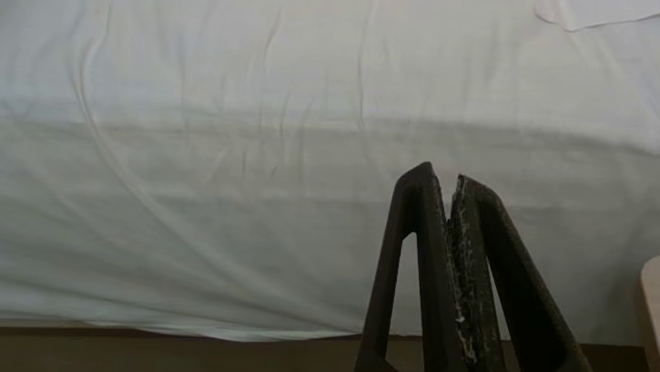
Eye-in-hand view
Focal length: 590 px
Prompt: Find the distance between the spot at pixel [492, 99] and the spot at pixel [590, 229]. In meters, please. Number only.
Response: 0.113

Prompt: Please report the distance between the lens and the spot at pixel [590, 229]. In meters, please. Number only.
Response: 0.374

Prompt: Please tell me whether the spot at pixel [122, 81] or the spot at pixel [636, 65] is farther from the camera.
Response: spot at pixel [122, 81]

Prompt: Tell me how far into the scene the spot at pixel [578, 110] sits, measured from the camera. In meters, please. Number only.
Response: 0.341

